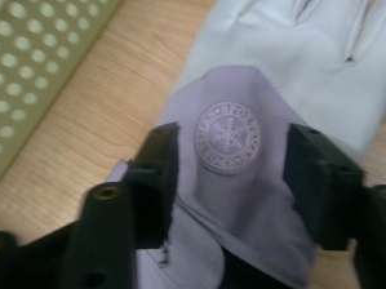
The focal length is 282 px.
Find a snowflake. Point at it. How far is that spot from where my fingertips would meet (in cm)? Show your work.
Where the fingertips would meet: pixel (227, 150), depth ~ 11.2 cm
Snowflake: pixel (228, 134), depth ~ 9.6 cm
Forward = object depth - fingertip depth = 9.6 - 11.2 = -1.6 cm
Right of the fingertips ~ -0.1 cm
Down from the fingertips ~ -0.6 cm
Straight-line distance = sqrt(forward**2 + right**2 + down**2) = sqrt((-1.6)**2 + (-0.1)**2 + (-0.6)**2) = 1.7 cm
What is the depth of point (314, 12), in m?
0.12
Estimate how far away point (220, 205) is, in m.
0.09
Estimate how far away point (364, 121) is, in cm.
9.9
